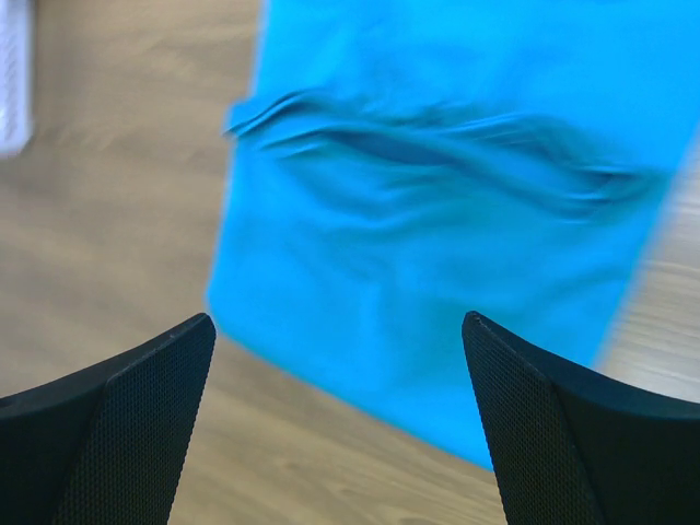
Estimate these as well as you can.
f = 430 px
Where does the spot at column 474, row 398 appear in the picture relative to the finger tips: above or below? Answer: The spot at column 474, row 398 appears below the finger tips in the picture.
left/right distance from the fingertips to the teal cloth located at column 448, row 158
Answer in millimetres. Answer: About 56 millimetres right.
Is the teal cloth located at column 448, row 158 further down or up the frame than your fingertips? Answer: In the frame, the teal cloth located at column 448, row 158 appears further up.
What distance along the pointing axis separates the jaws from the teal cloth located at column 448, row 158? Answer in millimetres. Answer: 101 millimetres or so.
